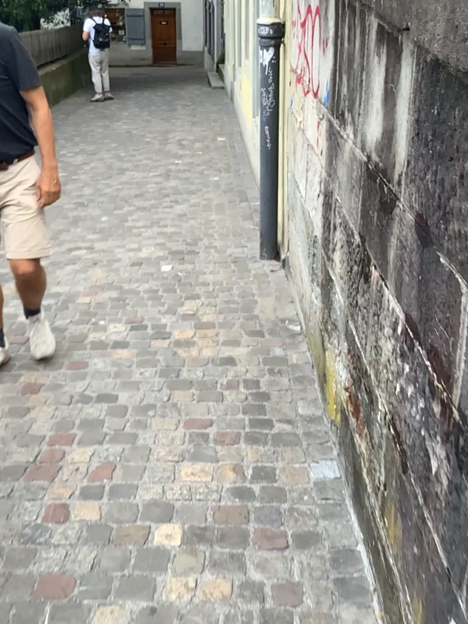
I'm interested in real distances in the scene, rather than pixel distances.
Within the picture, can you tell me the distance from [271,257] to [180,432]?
208cm

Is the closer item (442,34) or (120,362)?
(442,34)

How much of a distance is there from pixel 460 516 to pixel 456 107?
0.63 metres

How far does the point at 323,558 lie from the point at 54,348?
177 centimetres

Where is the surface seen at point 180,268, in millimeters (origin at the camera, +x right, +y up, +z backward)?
(-317, 258, -4421)

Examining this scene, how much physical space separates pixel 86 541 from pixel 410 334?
120cm

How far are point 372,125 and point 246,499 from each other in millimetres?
1188

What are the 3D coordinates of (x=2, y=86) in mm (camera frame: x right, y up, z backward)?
(-857, 832, -2703)

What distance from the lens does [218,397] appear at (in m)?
2.94

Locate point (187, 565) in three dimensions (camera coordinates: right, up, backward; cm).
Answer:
(-13, -68, -205)

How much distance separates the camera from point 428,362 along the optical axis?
134cm

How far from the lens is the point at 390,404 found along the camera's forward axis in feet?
5.45

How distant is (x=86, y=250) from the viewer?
15.8 ft

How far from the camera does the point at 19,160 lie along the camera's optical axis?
282 centimetres

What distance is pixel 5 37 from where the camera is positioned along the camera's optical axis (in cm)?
271

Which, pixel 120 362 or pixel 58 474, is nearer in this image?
pixel 58 474

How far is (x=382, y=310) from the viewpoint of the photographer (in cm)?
169

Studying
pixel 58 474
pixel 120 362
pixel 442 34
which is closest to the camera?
pixel 442 34

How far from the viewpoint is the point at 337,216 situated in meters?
2.37

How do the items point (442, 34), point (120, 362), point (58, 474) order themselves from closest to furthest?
point (442, 34), point (58, 474), point (120, 362)

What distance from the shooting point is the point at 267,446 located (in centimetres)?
261

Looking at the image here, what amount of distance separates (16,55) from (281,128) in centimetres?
189
